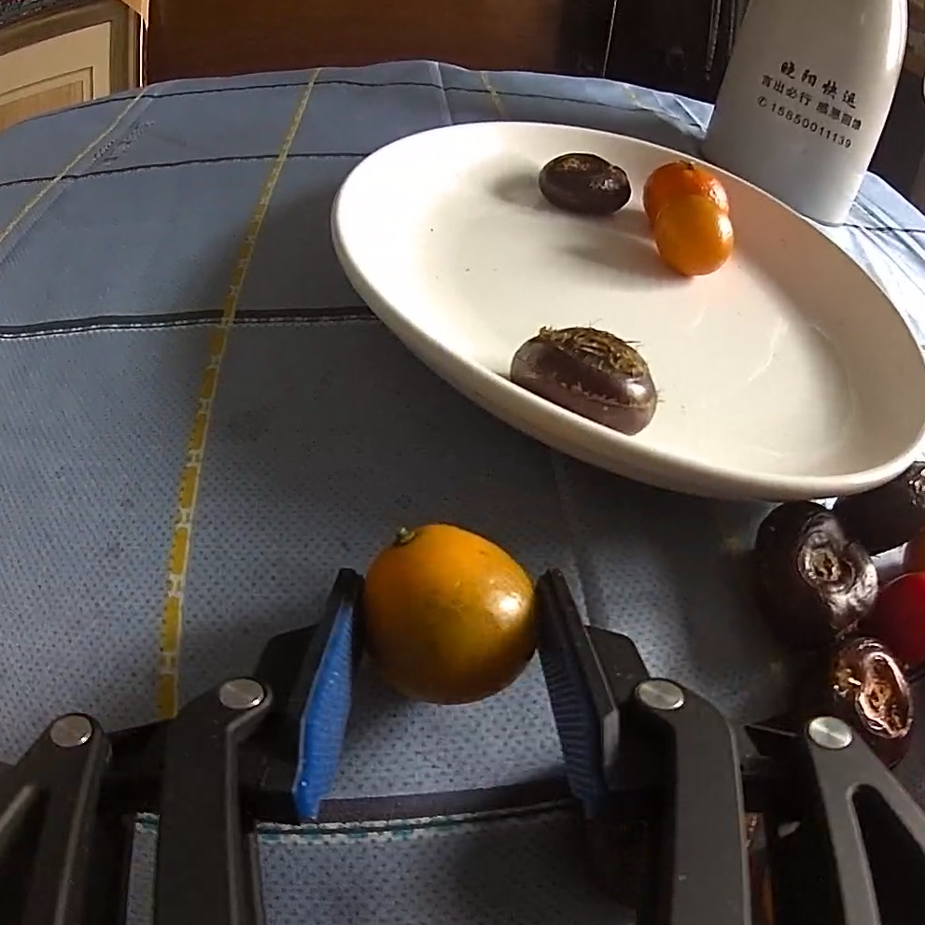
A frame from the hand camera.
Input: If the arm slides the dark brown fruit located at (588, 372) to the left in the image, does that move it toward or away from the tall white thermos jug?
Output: Away from.
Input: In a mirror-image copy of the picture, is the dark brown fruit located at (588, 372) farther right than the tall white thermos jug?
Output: Yes.
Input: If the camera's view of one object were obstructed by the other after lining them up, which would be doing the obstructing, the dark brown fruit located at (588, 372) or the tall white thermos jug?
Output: The dark brown fruit.
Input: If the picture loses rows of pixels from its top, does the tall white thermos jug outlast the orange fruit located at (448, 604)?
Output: No.
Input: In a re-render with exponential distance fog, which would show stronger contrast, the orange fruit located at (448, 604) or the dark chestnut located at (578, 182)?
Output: The orange fruit.
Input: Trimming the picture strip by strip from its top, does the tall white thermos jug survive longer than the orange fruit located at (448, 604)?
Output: No.
